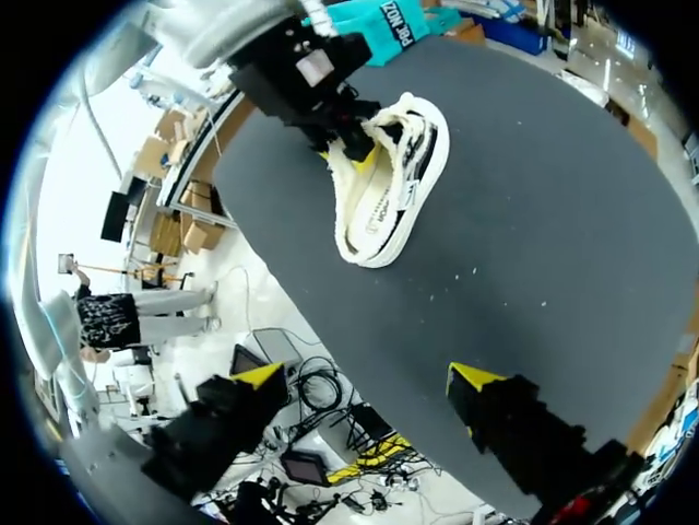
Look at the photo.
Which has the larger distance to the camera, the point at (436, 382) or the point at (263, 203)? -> point at (263, 203)
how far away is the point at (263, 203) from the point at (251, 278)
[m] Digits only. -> 1.256
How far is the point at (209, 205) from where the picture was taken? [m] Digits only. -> 1.606
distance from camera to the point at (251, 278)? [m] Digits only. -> 1.507
